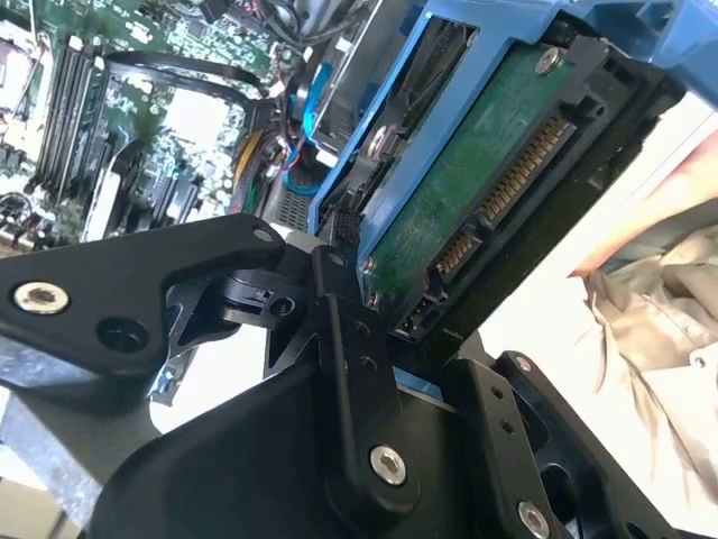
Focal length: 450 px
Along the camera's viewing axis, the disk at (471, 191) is 9.8 cm out.
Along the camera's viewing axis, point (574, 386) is 62.2 cm out.
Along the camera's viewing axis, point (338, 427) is 6.7 cm out.
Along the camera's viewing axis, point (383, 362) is 8.4 cm out.
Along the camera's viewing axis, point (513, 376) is 11.4 cm out.
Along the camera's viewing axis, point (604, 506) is 8.3 cm out.
